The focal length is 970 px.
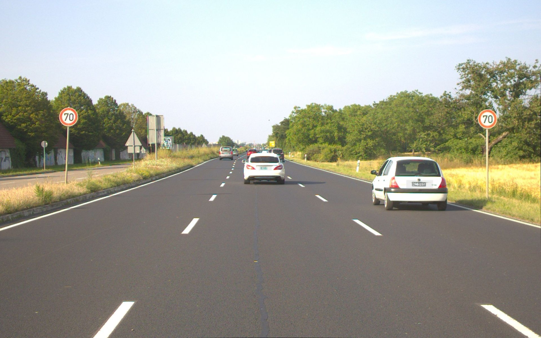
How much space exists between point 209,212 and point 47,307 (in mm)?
14369

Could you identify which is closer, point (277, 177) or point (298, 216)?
point (298, 216)

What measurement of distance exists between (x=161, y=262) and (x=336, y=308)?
427 cm

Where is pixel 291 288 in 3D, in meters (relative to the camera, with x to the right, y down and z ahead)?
(0.25, 1.37, 10.86)

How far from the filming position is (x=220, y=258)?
1372cm

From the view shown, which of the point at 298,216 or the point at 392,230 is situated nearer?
the point at 392,230

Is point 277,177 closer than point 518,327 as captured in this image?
No

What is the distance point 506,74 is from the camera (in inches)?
2892

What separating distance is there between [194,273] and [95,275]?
1219 millimetres

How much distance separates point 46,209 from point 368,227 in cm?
845

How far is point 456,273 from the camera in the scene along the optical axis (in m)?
12.3

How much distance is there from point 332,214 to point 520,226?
5.01m

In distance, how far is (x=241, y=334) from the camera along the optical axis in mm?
8099

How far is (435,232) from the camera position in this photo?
1858cm

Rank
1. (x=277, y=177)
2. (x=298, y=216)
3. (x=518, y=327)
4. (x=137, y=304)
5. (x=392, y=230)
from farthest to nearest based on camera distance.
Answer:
(x=277, y=177) → (x=298, y=216) → (x=392, y=230) → (x=137, y=304) → (x=518, y=327)

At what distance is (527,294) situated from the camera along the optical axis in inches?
415

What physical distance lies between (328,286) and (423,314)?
76.1 inches

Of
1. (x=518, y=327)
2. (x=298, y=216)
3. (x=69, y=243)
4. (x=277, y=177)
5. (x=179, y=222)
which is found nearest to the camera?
(x=518, y=327)

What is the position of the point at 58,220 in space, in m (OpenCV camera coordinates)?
(-4.54, 1.17, 20.85)

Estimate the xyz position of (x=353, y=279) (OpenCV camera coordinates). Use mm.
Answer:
(1019, 1362, 11610)

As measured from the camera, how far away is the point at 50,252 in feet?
47.5

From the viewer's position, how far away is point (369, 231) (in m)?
18.5

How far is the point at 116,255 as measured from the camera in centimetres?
1414
